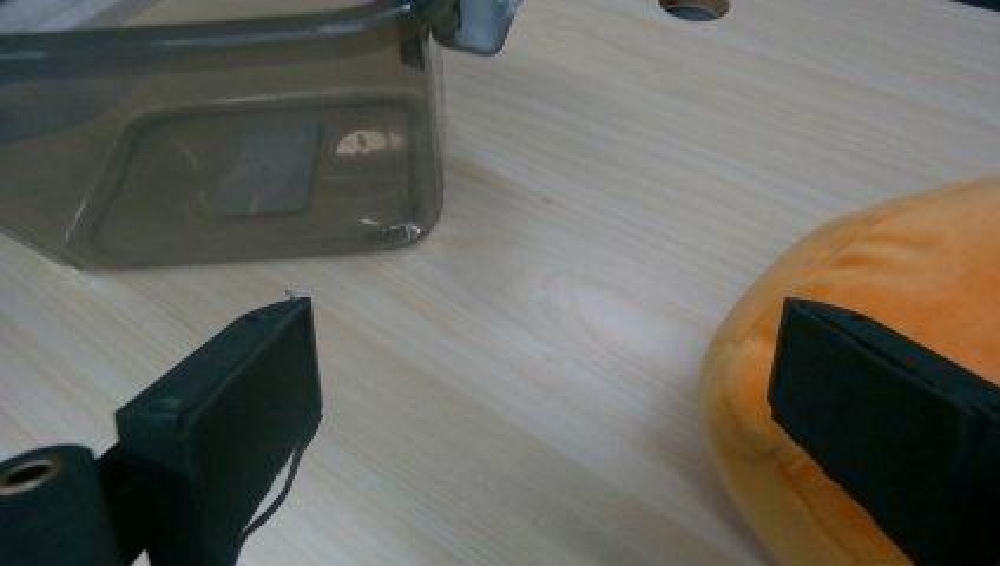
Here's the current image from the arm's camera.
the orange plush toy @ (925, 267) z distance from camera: 5.1 inches
